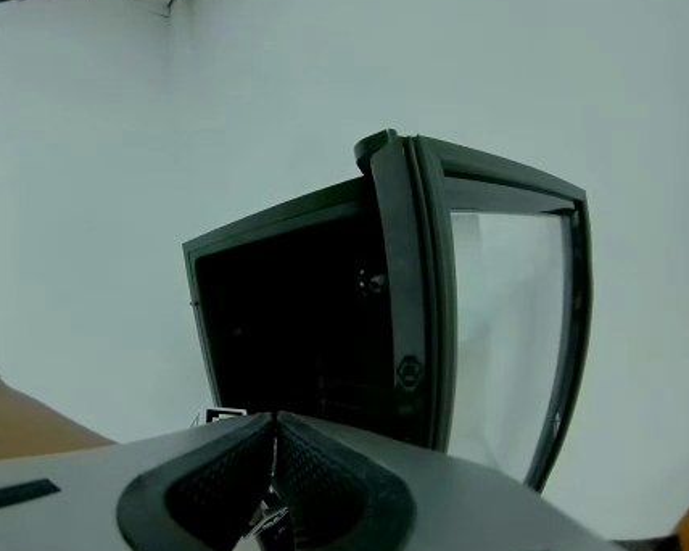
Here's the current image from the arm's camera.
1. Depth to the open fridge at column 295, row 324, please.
55.2 centimetres.
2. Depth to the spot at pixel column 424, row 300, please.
15.6 centimetres.
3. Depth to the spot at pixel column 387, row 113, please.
56.5 centimetres.
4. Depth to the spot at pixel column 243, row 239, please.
28.6 centimetres.
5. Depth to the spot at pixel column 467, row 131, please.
50.0 centimetres.
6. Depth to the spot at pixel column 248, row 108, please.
73.3 centimetres.
